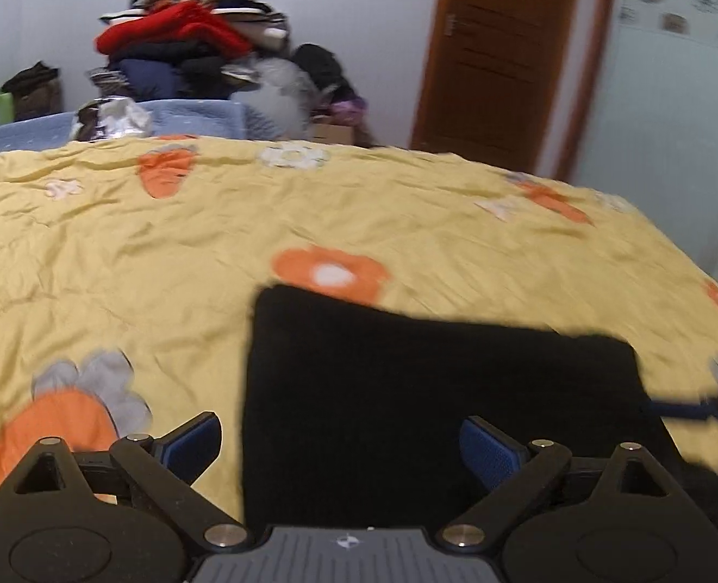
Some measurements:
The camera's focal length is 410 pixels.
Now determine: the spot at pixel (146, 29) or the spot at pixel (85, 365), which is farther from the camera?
The spot at pixel (146, 29)
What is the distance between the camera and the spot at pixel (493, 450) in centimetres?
10.9 centimetres
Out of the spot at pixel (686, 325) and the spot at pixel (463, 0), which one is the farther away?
The spot at pixel (463, 0)
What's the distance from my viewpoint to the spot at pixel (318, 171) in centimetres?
55.6 centimetres
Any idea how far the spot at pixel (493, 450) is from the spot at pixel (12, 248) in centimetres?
47.3 centimetres
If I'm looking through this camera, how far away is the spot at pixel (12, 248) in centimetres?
31.6 centimetres
